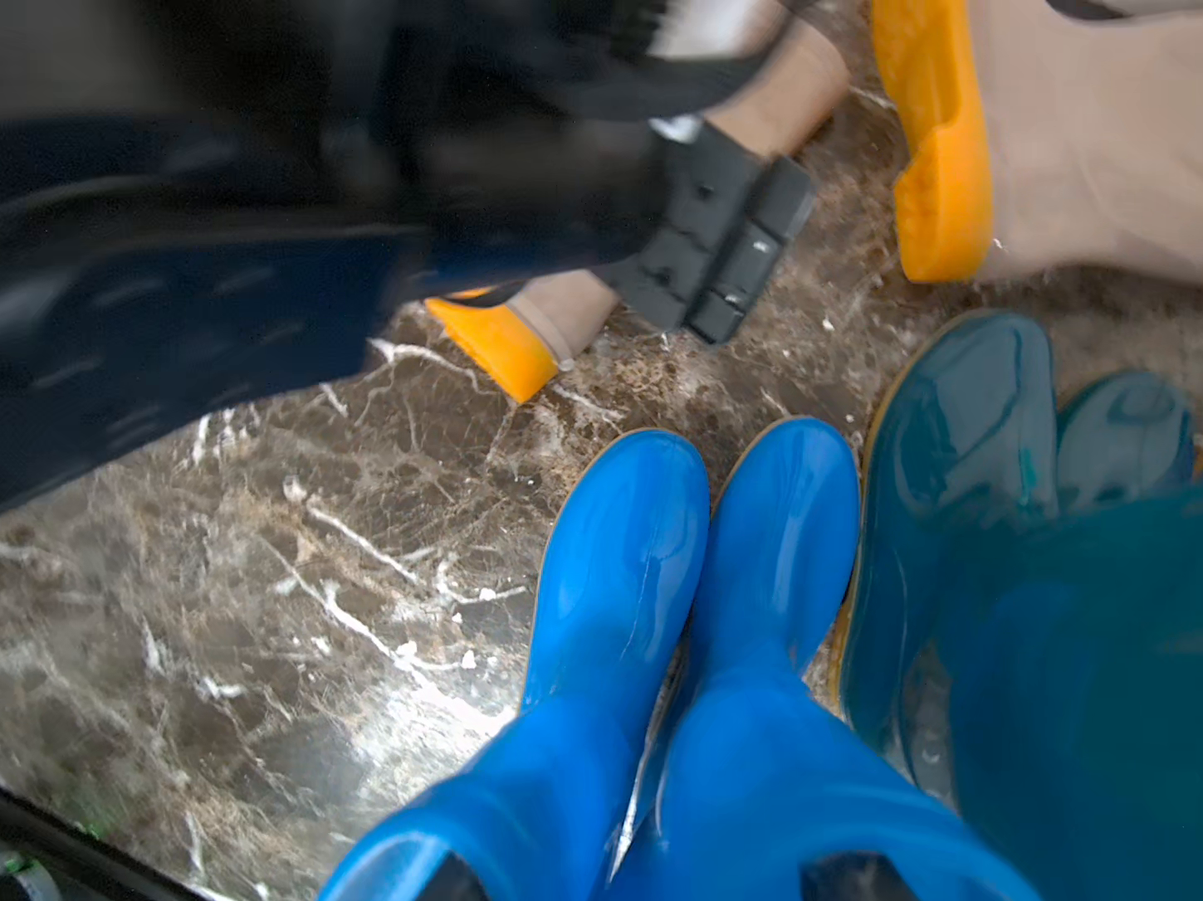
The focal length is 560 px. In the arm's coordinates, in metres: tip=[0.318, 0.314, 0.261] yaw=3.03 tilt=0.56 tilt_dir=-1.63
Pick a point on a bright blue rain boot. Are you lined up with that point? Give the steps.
Bright blue rain boot: pixel (628, 592)
Going straight down, the gripper lands at: (677, 626)
Gap right in the picture ≈ -0.024 m
Gap up in the picture ≈ 0.023 m
Picture right, in the arm's axes = (cos(yaw), sin(yaw)) = (cos(3.03), sin(3.03)) = (-0.994, 0.111)
Picture up, in the arm's axes = (-sin(yaw), cos(yaw)) = (-0.111, -0.994)
Move = gap right * picture right + gap up * picture up = -0.024 * (-0.994, 0.111) + 0.023 * (-0.111, -0.994) = (0.021, -0.026) m
Goal = tip + move = (0.318, 0.314) + (0.021, -0.026) = (0.339, 0.288) m
Distance to move = sqrt(0.021^2 + (-0.026)^2) = 0.033 m
Lined up (within 0.02 m)? 0.033 >= 0.02, so no
